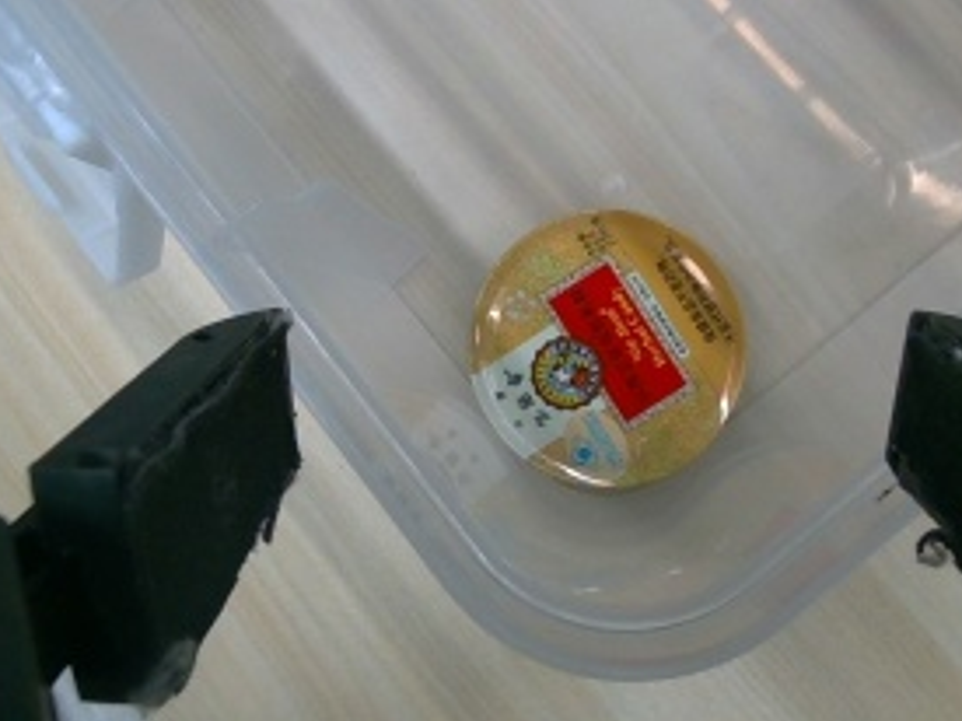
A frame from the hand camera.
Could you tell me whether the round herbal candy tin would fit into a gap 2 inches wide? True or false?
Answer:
false
